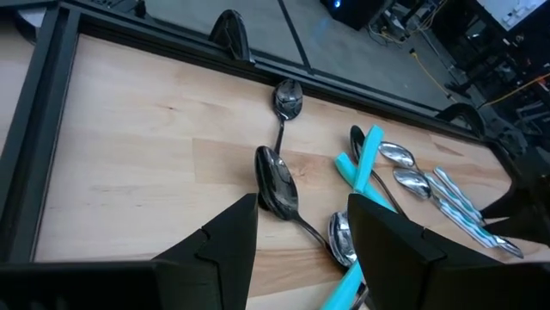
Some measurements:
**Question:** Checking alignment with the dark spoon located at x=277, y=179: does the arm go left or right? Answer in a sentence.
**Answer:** Relative to the gripper, the dark spoon located at x=277, y=179 is on the left.

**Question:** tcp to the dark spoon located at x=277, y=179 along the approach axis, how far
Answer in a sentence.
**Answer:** In the gripper's forward direction, the gap from the tips to the dark spoon located at x=277, y=179 measures 114 millimetres.

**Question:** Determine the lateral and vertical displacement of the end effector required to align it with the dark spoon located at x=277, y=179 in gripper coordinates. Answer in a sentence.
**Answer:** To line the gripper up with the dark spoon located at x=277, y=179 in its own frame, it should move 11 millimetres left and 40 millimetres down.

